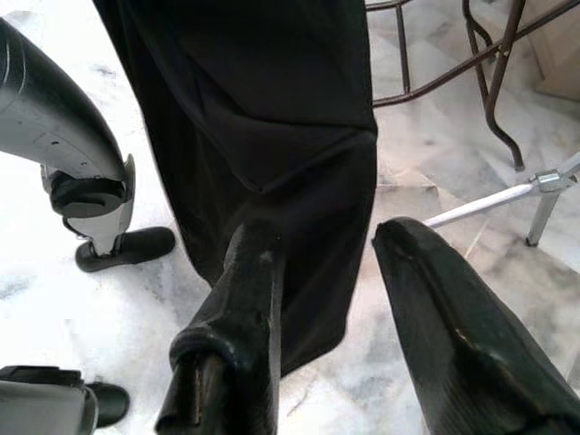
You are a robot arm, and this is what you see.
Operator: Estimate the real-world distance between point <117, 305> and point <532, 193>.
Robot: 85.6 cm
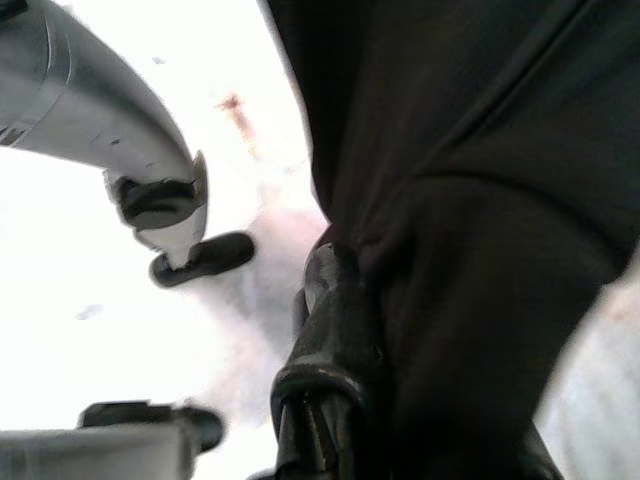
Operator: Estimate the real-world distance between point <158, 387> and point <198, 293>.
Robot: 16.8 cm
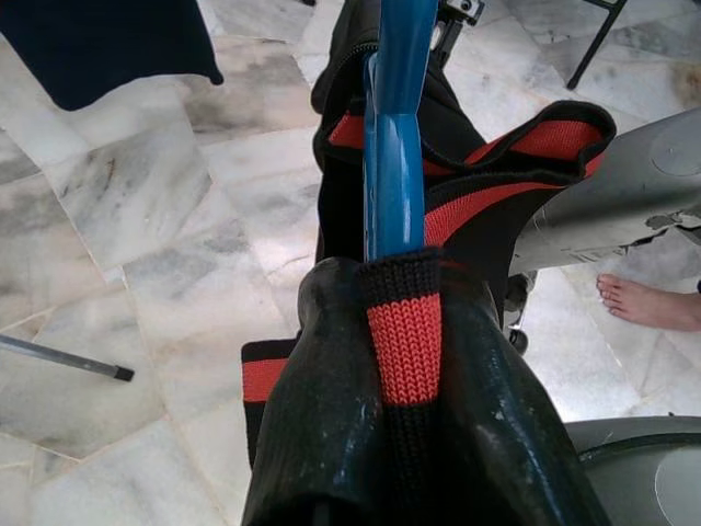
Operator: Estimate the real-world distance between point <418, 186> and point <264, 88>.
Robot: 118.0 cm
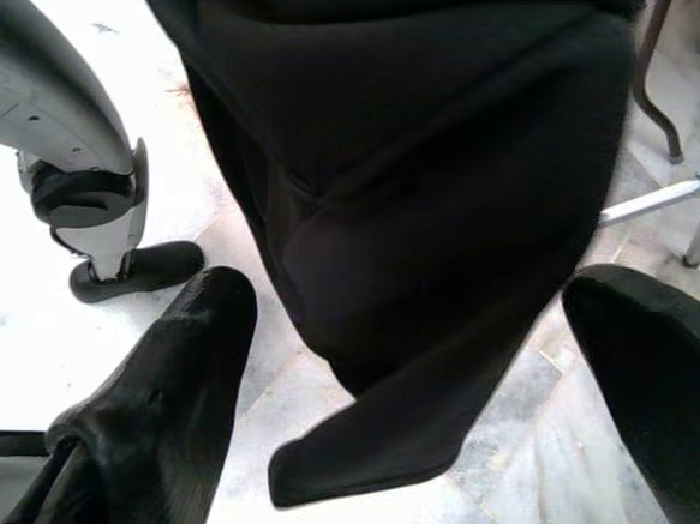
Operator: Estimate the real-world distance between point <79, 294> and point <668, 416>.
Robot: 75.5 cm
